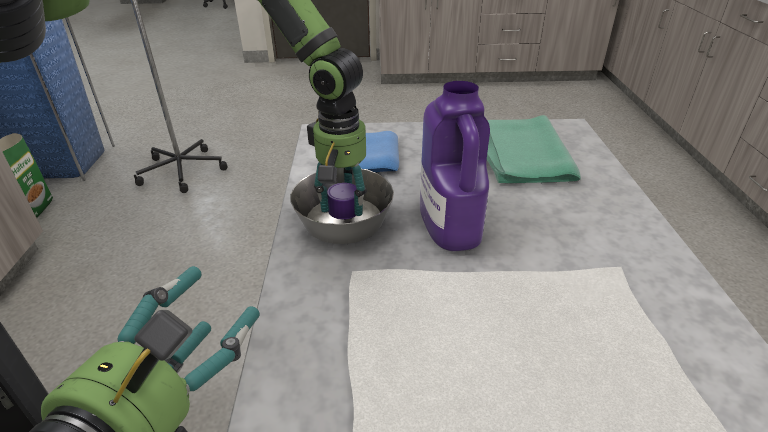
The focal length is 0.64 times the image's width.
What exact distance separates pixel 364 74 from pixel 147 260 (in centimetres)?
240.5

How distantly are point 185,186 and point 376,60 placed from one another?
88.33 inches

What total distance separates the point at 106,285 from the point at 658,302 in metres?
2.046

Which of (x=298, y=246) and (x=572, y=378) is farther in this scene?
(x=298, y=246)

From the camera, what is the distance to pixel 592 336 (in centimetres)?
67.7

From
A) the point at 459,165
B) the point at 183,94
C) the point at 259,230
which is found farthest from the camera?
the point at 183,94

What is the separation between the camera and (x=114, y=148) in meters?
3.025

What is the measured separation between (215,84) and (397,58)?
55.67 inches

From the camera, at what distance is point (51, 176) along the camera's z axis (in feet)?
8.981

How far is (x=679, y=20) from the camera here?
2.868m

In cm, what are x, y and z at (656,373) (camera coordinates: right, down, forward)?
(34.1, 19.7, 62.7)

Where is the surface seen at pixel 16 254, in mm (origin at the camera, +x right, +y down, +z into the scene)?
(-1489, 156, 2030)

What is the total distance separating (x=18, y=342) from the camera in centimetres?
182.6

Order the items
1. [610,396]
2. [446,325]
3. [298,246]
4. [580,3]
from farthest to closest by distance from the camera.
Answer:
[580,3], [298,246], [446,325], [610,396]

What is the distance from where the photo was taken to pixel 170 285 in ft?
1.406

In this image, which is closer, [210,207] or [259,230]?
[259,230]

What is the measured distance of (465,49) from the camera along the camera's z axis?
3621 millimetres

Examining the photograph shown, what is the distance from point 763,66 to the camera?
7.413 feet

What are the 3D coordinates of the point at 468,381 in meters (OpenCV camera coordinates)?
(0.105, 0.205, 0.621)

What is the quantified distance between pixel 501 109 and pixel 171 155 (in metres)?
2.126

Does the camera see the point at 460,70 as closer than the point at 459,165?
No

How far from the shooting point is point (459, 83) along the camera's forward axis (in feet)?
2.514

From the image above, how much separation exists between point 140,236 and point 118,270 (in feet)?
0.766
